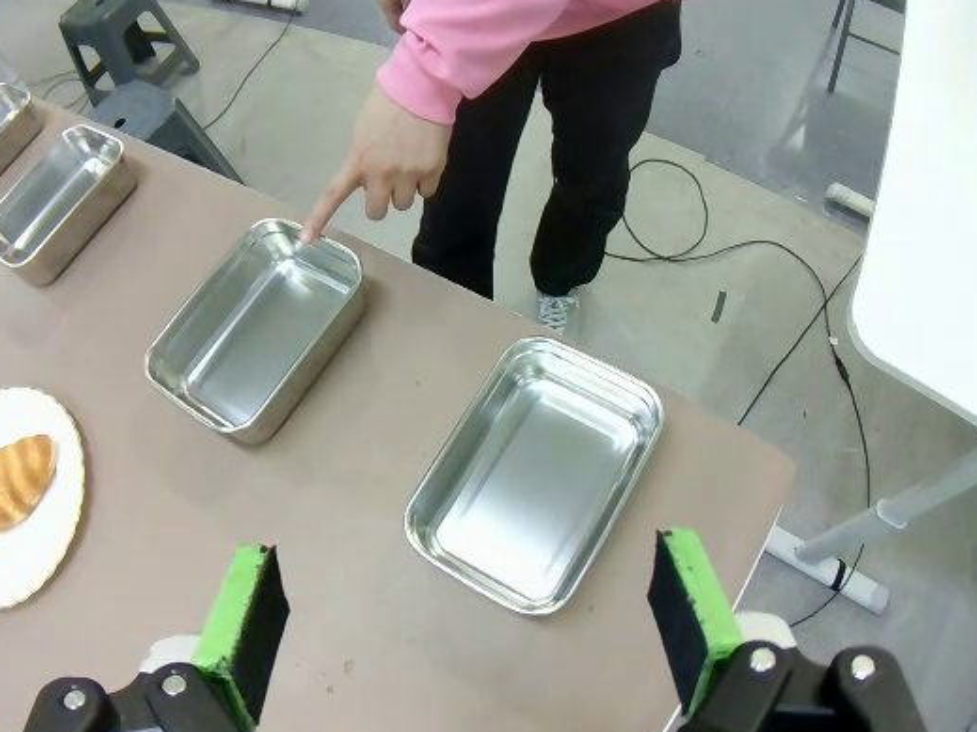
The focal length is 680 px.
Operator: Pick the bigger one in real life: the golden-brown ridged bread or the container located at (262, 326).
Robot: The container.
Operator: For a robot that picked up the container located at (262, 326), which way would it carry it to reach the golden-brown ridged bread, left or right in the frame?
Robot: Left.
